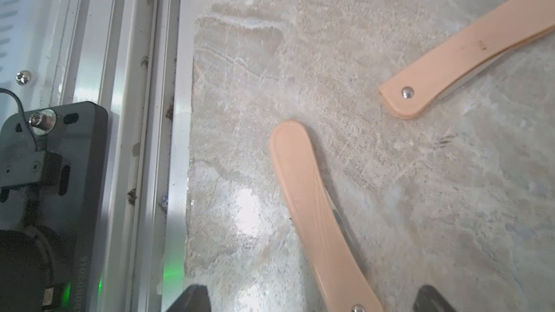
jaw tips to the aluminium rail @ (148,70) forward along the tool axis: 140mm
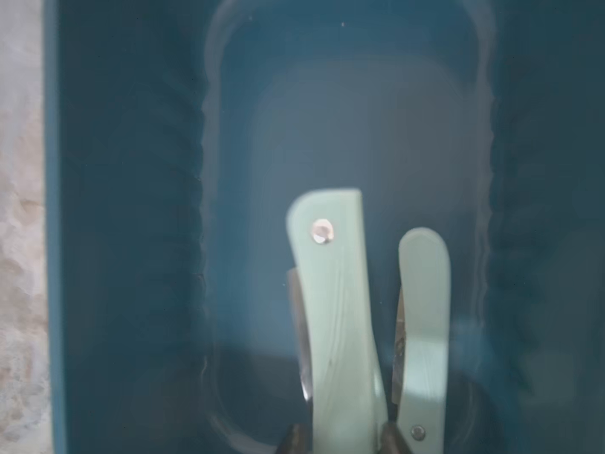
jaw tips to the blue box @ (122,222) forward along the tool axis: 43mm
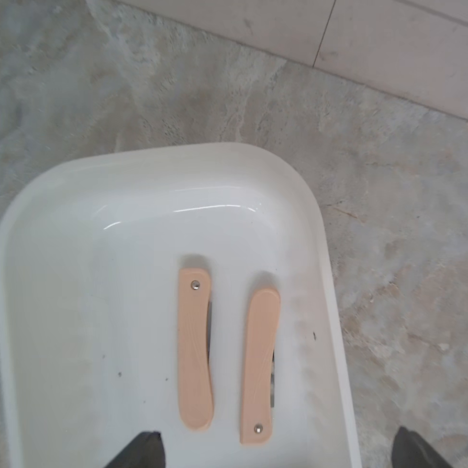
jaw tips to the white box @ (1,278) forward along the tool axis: 66mm
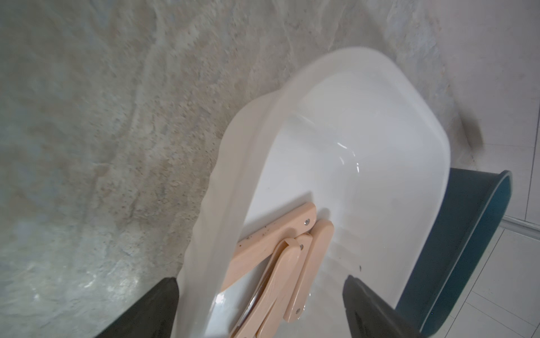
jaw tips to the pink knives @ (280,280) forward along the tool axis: 43mm
